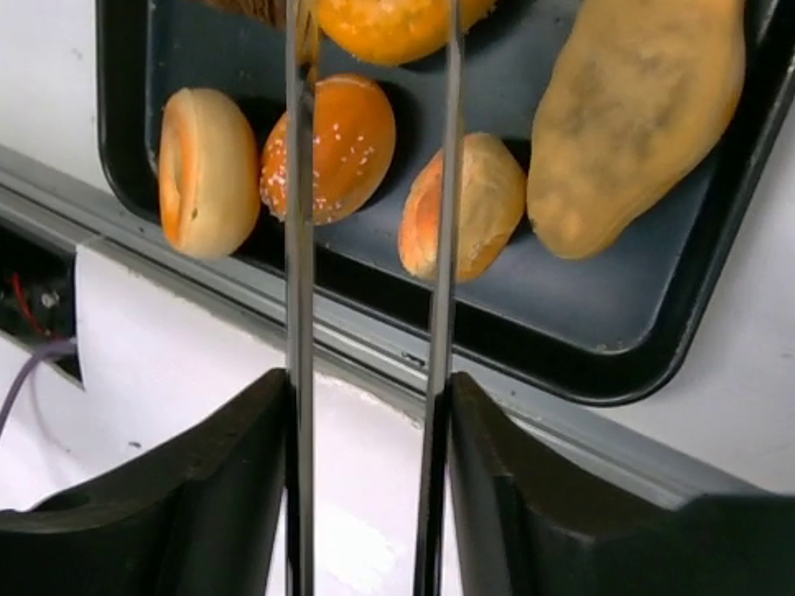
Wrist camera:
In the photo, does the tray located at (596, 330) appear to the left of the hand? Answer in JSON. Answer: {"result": false}
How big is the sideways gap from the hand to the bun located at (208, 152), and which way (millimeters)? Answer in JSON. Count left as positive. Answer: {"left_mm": 78}
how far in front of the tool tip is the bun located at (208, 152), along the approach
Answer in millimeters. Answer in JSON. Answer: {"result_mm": 153}
